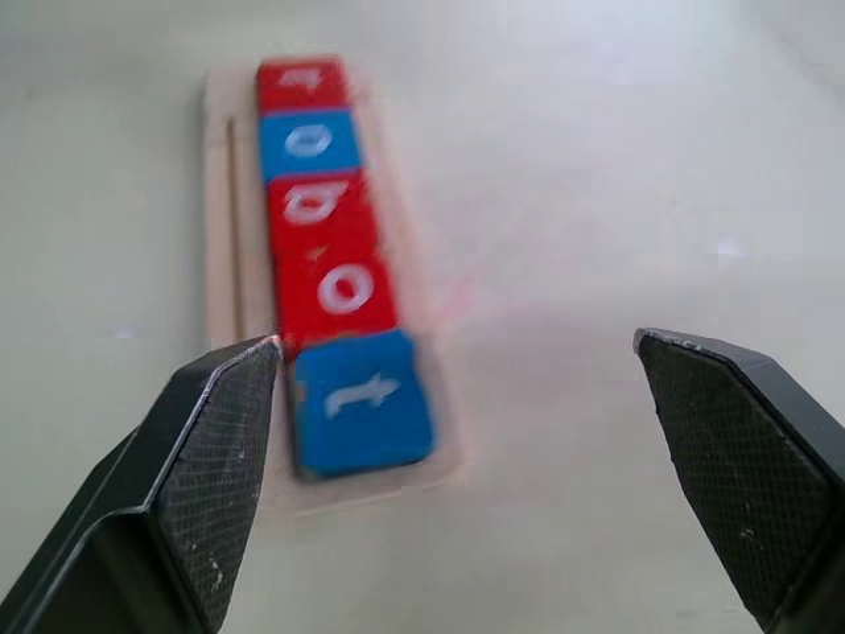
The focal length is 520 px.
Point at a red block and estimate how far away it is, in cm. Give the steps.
Pixel: (297, 85)
Opposite edges: (258, 88), (345, 81)
Size in the image = √((345 - 258)² + (88 - 81)²) = 87 px
True size ≈ 3.2 cm
Distance from the camera = focal length × true size / size in the image = 520 × 3.2 / 87 = 19.1 cm
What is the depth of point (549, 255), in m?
0.17
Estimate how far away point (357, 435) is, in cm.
12.6
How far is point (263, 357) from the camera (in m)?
0.09
